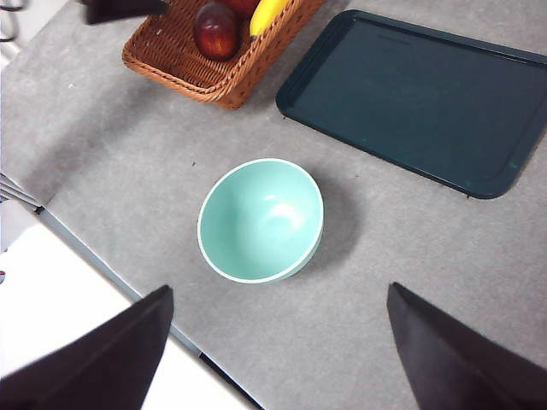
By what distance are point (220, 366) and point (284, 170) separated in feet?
0.628

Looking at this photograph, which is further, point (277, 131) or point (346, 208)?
point (277, 131)

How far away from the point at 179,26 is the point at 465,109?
0.385 meters

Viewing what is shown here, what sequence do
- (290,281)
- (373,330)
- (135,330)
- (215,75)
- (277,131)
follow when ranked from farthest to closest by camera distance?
(215,75), (277,131), (290,281), (373,330), (135,330)

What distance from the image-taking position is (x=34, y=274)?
0.470m

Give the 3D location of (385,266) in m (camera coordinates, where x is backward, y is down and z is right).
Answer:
(-0.347, 0.057, 0.094)

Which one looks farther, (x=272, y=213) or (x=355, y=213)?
(x=272, y=213)

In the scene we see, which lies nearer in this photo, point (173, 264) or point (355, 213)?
point (355, 213)

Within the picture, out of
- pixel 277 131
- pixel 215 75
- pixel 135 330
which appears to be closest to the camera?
pixel 135 330

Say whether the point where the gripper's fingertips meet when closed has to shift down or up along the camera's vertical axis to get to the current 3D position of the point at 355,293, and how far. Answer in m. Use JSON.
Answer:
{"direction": "down", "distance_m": 0.051}

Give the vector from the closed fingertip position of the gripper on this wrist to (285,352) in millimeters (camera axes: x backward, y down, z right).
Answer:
(-220, 103, 4)

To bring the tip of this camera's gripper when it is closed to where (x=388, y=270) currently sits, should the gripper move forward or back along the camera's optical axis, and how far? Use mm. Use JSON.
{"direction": "forward", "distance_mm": 221}

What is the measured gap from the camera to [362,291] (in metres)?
0.344

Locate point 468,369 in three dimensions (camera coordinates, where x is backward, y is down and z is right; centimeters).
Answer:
(-7.8, 3.4, 3.8)

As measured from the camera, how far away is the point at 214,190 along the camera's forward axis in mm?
378

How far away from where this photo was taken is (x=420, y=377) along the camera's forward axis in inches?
3.94

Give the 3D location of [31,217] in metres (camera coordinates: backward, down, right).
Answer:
(-0.513, 0.018, -0.330)

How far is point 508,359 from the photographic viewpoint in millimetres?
78

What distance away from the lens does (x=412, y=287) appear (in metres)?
0.333

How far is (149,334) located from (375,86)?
38.8 centimetres

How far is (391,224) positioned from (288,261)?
0.339 feet

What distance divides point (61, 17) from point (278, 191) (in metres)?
0.596

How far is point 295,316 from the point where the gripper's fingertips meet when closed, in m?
0.243

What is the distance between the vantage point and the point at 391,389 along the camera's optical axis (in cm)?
30.7

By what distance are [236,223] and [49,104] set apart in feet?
1.359

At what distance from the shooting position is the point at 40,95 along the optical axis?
62.1 cm

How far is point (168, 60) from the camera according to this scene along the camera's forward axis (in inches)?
20.96
